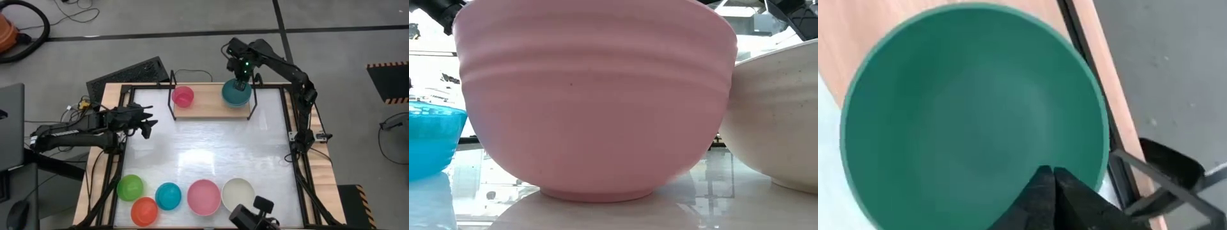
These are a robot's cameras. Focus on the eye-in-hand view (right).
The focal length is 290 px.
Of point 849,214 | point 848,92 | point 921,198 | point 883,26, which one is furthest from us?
point 849,214

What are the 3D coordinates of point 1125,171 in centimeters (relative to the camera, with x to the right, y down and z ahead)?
(10.9, 6.1, 30.7)

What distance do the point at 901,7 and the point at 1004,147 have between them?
0.133 metres

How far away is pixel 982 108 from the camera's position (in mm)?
216

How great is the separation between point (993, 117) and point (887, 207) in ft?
0.301

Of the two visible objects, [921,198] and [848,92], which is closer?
[848,92]

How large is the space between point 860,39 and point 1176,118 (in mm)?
1237

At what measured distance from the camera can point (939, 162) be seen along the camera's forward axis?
0.211 metres

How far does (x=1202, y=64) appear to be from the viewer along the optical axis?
117.0 centimetres

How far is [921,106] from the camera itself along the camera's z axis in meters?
0.203

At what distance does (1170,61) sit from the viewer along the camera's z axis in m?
1.153

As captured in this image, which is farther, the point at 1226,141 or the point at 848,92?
the point at 1226,141

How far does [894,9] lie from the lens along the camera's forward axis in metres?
0.226

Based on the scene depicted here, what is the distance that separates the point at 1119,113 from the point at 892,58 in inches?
8.42

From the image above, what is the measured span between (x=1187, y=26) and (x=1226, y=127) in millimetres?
472

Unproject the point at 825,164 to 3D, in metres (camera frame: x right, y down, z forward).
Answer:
(-0.191, 0.048, 0.281)

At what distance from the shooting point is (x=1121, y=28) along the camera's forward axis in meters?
1.113

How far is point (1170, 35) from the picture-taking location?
1137 mm

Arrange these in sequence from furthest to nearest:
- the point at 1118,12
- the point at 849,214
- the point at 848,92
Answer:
the point at 1118,12
the point at 849,214
the point at 848,92

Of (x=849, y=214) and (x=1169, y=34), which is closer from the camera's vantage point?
(x=849, y=214)

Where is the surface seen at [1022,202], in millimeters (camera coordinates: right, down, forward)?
(0, 23, 74)

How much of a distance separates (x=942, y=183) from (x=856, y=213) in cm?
14.9

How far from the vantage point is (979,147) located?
21.9 centimetres
